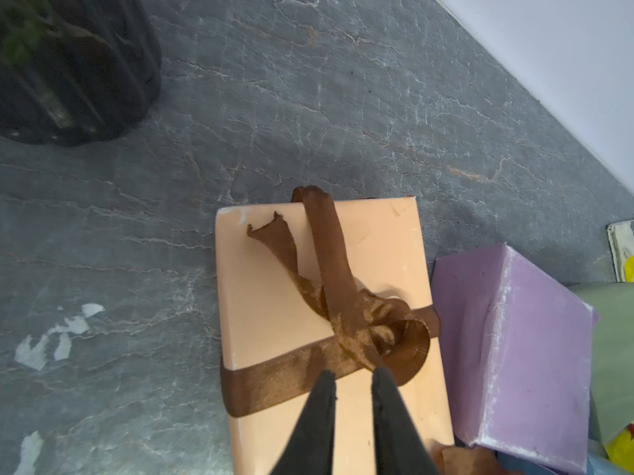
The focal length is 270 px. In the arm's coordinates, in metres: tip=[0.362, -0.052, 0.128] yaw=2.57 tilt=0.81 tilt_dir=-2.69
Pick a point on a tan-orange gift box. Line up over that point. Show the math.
Tan-orange gift box: at (269, 322)
Going straight down, the gripper lands at: (303, 357)
Offset right in the image ~ -0.018 m
Offset up in the image ~ 0.017 m
Image right, in the arm's axes = (cos(yaw), sin(yaw)) = (cos(2.57), sin(2.57)) = (-0.841, 0.541)
Image up, in the arm's axes = (-sin(yaw), cos(yaw)) = (-0.541, -0.841)
Move = offset right * image right + offset up * image up = -0.018 * (-0.841, 0.541) + 0.017 * (-0.541, -0.841) = (0.006, -0.024) m
Goal = tip + move = (0.362, -0.052) + (0.006, -0.024) = (0.368, -0.076) m
Distance to move = sqrt(0.006**2 + (-0.024)**2) = 0.025 m
Lined up already (within 0.02 m)? 0.025 >= 0.02, so no
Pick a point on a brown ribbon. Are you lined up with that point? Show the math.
Brown ribbon: at (382, 333)
Going straight down, the gripper lands at: (303, 357)
Offset right in the image ~ 0.046 m
Offset up in the image ~ 0.008 m
Image right, in the arm's axes = (cos(yaw), sin(yaw)) = (cos(2.57), sin(2.57)) = (-0.841, 0.541)
Image up, in the arm's axes = (-sin(yaw), cos(yaw)) = (-0.541, -0.841)
Move = offset right * image right + offset up * image up = 0.046 * (-0.841, 0.541) + 0.008 * (-0.541, -0.841) = (-0.043, 0.018) m
Goal = tip + move = (0.362, -0.052) + (-0.043, 0.018) = (0.319, -0.034) m
Distance to move = sqrt((-0.043)**2 + 0.018**2) = 0.047 m
Lined up (within 0.02 m)? 0.047 >= 0.02, so no
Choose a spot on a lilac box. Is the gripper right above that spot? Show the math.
Lilac box: at (517, 325)
Going straight down, the gripper lands at: (303, 357)
Offset right in the image ~ 0.157 m
Offset up in the image ~ 0.007 m
Image right, in the arm's axes = (cos(yaw), sin(yaw)) = (cos(2.57), sin(2.57)) = (-0.841, 0.541)
Image up, in the arm's axes = (-sin(yaw), cos(yaw)) = (-0.541, -0.841)
Move = offset right * image right + offset up * image up = 0.157 * (-0.841, 0.541) + 0.007 * (-0.541, -0.841) = (-0.136, 0.079) m
Goal = tip + move = (0.362, -0.052) + (-0.136, 0.079) = (0.226, 0.027) m
Distance to move = sqrt((-0.136)**2 + 0.079**2) = 0.157 m
Lined up (within 0.02 m)? 0.157 >= 0.02, so no
